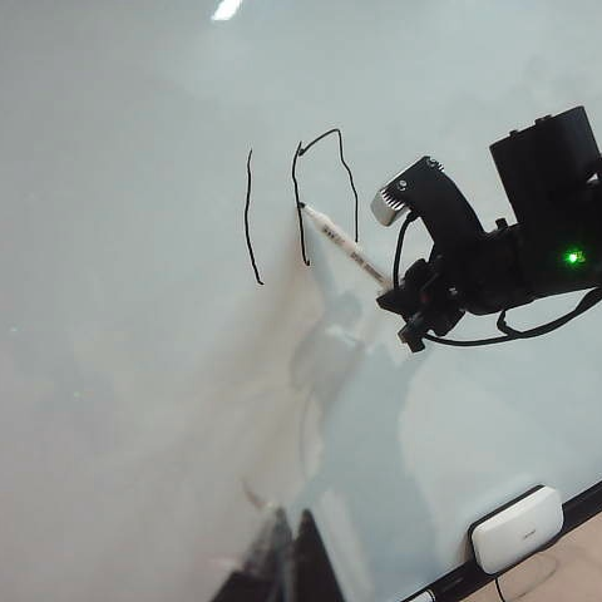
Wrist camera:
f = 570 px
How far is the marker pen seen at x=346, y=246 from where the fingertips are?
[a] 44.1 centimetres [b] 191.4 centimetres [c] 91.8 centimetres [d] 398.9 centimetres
[a] 44.1 centimetres
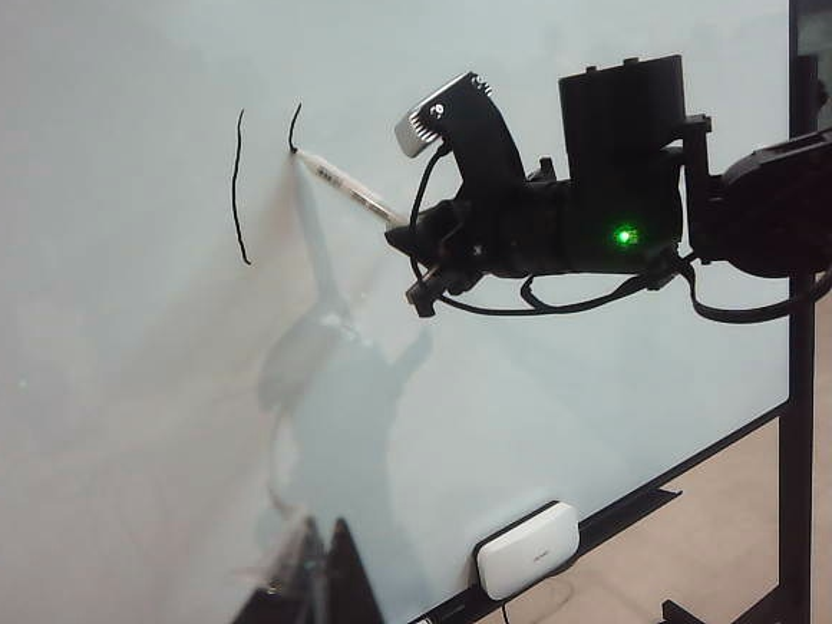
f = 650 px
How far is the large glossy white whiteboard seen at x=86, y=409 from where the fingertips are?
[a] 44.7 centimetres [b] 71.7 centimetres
[a] 44.7 centimetres
